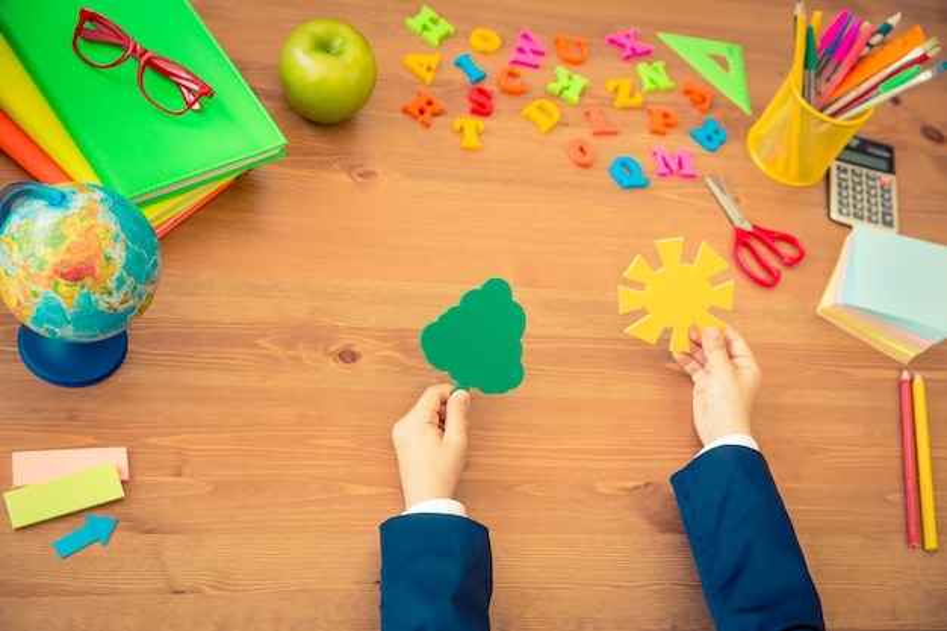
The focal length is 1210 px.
Check whether the width of the yellow paper sun cutout seen at <675, 294> is under 0.16m. Reply YES or NO.
YES.
Which object lies further away from the lens, the pink sticky note seen at <65, 463> or the yellow pencil seen at <923, 462>?
The yellow pencil.
How long is the red scissors, measured along its longest visible side? A rough figure will do.
~0.12m.
Whats the length of the red eyeglasses
A rough figure will do.
~0.13m.
Distance of the red scissors from the lens? A rough figure will do.
~1.15m.
The yellow pencil seen at <923, 462>: how long? A rough figure will do.
~0.16m.
